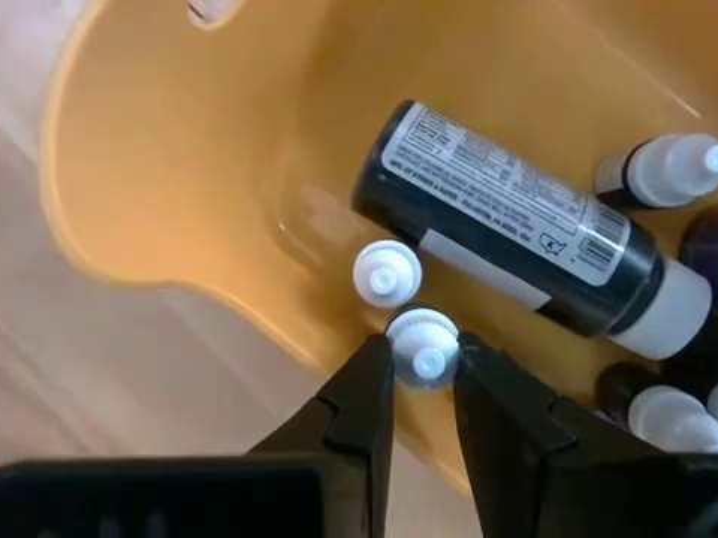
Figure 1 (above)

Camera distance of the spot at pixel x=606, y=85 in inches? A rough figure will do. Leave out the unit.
6

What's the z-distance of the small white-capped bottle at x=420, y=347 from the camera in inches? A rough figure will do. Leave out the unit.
4

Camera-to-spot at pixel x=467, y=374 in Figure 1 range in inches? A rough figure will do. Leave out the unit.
3

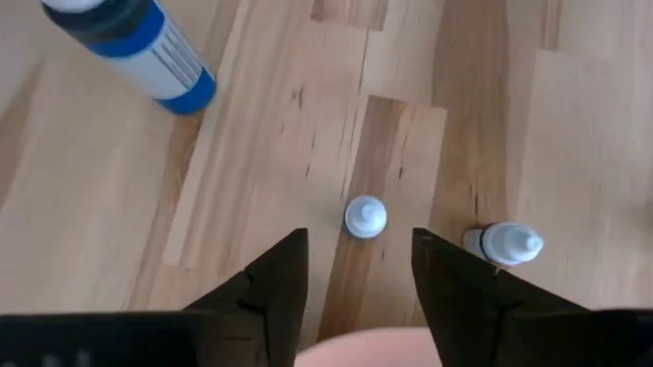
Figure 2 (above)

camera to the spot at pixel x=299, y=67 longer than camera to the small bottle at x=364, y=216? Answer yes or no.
yes

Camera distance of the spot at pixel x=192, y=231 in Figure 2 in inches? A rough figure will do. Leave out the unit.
7

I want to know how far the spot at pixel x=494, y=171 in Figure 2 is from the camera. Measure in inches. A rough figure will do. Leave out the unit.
7

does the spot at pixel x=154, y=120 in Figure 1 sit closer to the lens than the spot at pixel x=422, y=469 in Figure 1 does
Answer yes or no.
yes

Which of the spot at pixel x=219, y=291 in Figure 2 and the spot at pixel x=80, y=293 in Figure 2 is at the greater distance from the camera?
spot at pixel x=80, y=293 in Figure 2

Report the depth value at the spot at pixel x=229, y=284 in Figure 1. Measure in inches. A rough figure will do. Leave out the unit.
4

